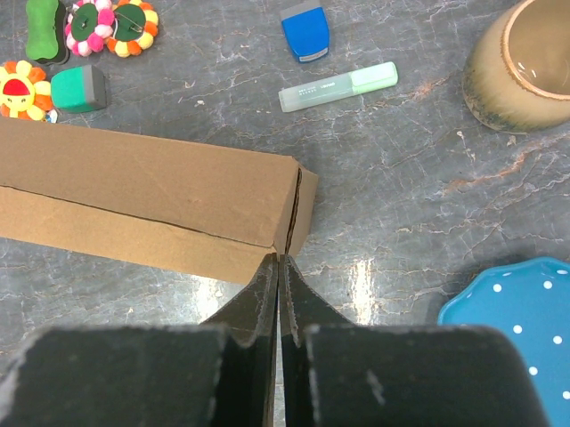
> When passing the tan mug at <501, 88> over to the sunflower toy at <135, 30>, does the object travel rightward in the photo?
no
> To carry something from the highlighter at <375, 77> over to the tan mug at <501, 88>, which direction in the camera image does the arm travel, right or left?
right
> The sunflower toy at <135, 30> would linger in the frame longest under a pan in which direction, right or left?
left
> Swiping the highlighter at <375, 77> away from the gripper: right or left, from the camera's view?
right
